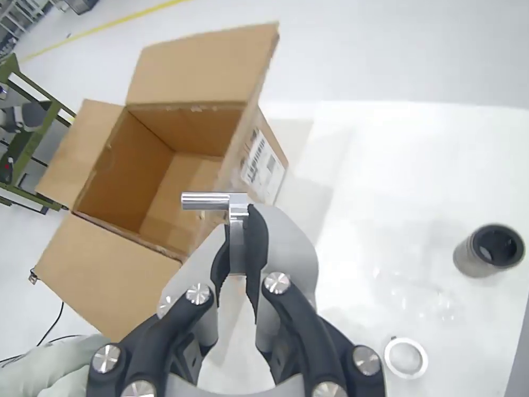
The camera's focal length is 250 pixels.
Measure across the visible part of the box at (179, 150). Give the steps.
Actual size ≈ 47.7 cm
Opposite edges: (41, 279), (267, 68)
Size in the image = sqrt((267 - 41)^2 + (279 - 68)^2) = 309 px
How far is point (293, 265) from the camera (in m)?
0.097
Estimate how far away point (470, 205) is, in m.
0.330
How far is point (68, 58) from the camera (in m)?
3.127
